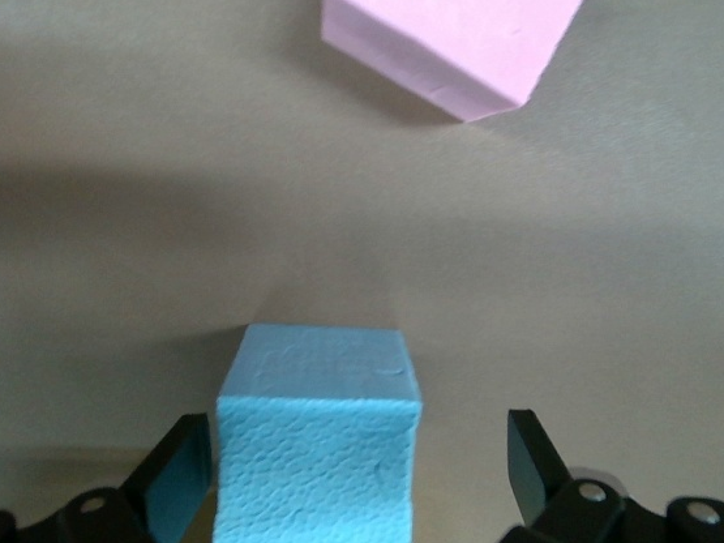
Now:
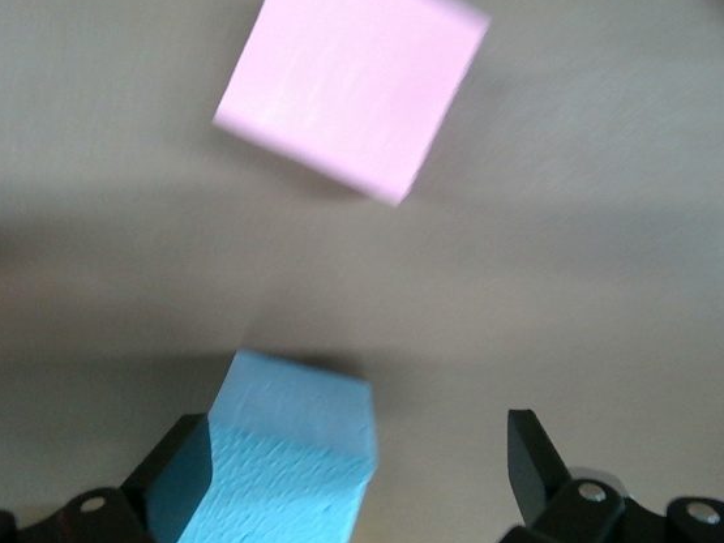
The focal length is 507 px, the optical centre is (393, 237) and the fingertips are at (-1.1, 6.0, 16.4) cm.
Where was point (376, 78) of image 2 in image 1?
out of view
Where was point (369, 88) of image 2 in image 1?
out of view
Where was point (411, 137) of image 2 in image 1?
[546, 26]
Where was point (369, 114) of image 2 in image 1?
out of view
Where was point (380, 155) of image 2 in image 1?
[509, 44]
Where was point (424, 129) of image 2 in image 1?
[561, 18]
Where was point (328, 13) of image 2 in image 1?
out of view
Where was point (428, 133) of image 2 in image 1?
[565, 23]
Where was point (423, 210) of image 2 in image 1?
[505, 146]
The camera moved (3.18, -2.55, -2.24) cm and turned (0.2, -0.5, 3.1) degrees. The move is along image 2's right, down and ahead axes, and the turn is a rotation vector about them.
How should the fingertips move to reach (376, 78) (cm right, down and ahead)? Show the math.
In image 1: out of view, so can't triangulate
Depth ≈ 14.9 cm
Right of the camera = (x − centre x) × depth ÷ focal length = (376 − 393) × 14.9 ÷ 507 = -0.5 cm
Down from the camera = (y − centre y) × depth ÷ focal length = (78 − 237) × 14.9 ÷ 507 = -4.7 cm
From the fingertips = (right, down, depth) − fingertips = (-0.5, -4.7, 14.9) − (-1.1, 6.0, 16.4) = (0.6, -10.7, -1.5) cm
If I closed now, would that point be between the fingertips? no
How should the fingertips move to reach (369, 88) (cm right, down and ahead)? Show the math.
In image 1: out of view, so can't triangulate
Depth ≈ 14.9 cm
Right of the camera = (x − centre x) × depth ÷ focal length = (369 − 393) × 14.9 ÷ 507 = -0.7 cm
Down from the camera = (y − centre y) × depth ÷ focal length = (88 − 237) × 14.9 ÷ 507 = -4.4 cm
From the fingertips = (right, down, depth) − fingertips = (-0.7, -4.4, 14.9) − (-1.1, 6.0, 16.4) = (0.4, -10.4, -1.5) cm
If I closed now, would that point be between the fingertips? no
